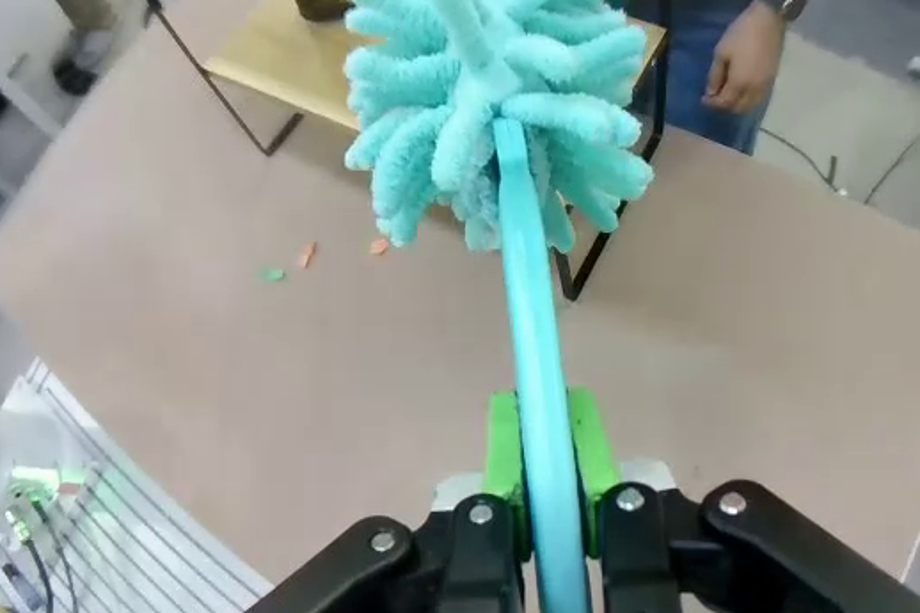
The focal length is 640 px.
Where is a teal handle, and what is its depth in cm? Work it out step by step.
Position in the image: (540, 382)
Edge pixels: (517, 387), (565, 382)
Span in pixels = √((565 - 517)² + (387 - 382)²) = 48 px
True span ≈ 1.0 cm
Distance = focal length · true span / span in pixels = 640 · 1.0 / 48 = 13.3 cm
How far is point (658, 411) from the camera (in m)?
0.532
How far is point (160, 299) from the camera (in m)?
0.638
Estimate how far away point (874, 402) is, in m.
0.508
